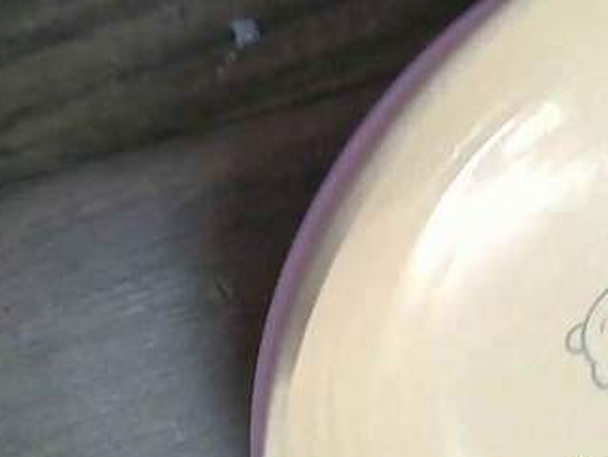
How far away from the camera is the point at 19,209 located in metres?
0.143

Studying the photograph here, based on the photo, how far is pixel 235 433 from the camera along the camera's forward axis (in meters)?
0.168

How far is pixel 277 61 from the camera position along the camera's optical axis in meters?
0.150

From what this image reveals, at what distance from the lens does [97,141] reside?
5.66 inches

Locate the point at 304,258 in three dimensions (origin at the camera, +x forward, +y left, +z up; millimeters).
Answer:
(121, 0, -5)

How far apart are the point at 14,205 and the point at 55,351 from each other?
0.104 ft

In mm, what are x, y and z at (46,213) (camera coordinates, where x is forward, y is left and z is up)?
(144, 51, 3)

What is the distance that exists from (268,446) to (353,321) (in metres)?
0.030

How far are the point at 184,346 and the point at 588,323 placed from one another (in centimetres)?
9.0

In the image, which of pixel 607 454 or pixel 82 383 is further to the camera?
pixel 607 454

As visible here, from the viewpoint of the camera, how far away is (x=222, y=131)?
150 millimetres

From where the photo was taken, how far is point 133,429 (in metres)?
0.161

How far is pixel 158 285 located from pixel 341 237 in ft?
0.174

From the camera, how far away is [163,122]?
146 millimetres

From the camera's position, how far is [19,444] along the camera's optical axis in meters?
0.155

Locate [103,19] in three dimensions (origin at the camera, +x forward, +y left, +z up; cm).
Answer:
(13.9, 3.8, 3.9)

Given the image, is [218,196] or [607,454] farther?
[607,454]

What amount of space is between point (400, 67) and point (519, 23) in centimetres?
3.8

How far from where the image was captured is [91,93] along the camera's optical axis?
14.1 cm

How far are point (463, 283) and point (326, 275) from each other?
0.045m

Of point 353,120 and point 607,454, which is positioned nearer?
point 353,120
